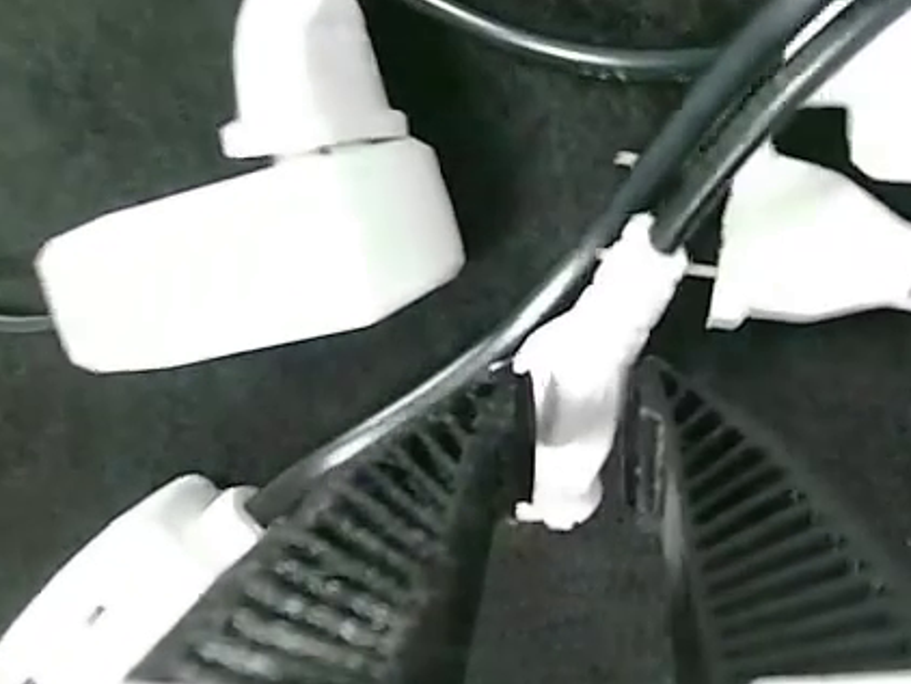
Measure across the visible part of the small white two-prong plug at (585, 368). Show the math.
Real size ≈ 1.5 cm
Edge pixels: (522, 345), (625, 384)
Size in pixels = √((625 − 522)² + (384 − 345)²) = 110 px
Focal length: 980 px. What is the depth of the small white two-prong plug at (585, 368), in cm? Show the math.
Depth = focal length × real size ÷ size in pixels = 980 × 1.5 ÷ 110 = 13.4 cm
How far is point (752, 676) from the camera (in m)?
0.083
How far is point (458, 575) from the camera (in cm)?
10.2
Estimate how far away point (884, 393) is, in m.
0.131
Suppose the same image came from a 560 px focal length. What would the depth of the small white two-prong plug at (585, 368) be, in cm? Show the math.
Depth = focal length × real size ÷ size in pixels = 560 × 1.5 ÷ 110 = 7.6 cm
